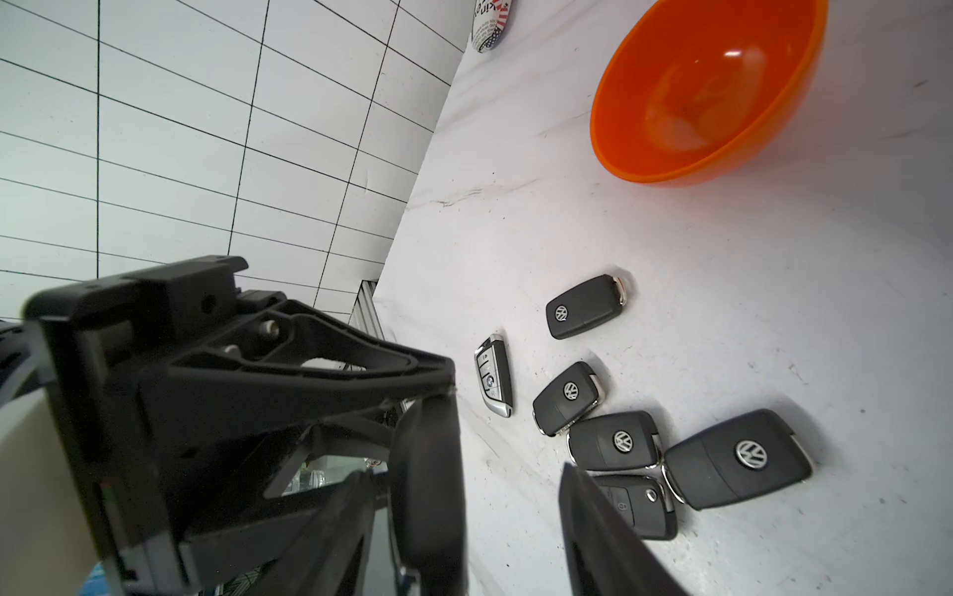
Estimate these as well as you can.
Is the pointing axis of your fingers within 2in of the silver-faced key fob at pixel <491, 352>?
No
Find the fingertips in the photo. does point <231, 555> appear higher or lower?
Lower
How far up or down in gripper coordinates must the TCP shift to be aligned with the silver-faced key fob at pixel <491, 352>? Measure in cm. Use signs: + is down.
11.5
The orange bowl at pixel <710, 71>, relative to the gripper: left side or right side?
right
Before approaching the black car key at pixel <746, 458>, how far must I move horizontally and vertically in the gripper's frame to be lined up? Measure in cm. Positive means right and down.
[14.4, 5.7]
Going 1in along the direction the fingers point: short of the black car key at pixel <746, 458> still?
Yes
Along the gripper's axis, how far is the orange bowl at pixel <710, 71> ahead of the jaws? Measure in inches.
7.4
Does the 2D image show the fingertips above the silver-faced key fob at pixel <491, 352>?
No
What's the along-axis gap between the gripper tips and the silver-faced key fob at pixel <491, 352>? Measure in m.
0.225
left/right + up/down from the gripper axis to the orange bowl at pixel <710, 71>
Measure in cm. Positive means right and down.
[15.6, -11.4]
